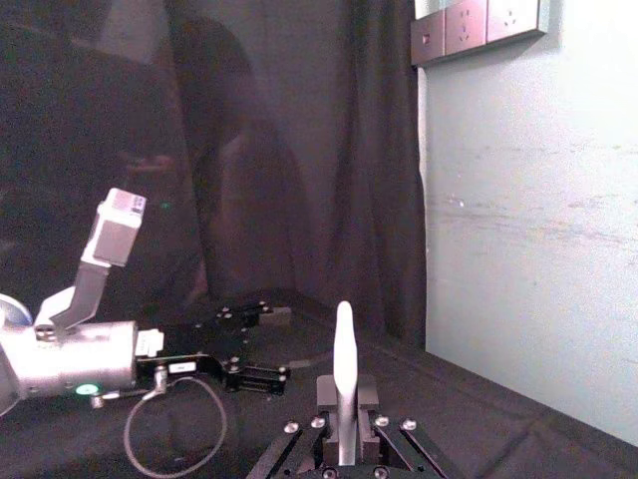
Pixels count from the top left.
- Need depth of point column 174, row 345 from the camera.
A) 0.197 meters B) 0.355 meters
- B
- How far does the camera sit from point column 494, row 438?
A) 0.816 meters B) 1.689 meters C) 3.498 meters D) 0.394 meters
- D
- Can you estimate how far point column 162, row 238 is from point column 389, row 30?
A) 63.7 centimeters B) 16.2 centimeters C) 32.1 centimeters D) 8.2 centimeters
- A
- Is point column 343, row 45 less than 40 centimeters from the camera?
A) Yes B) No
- B
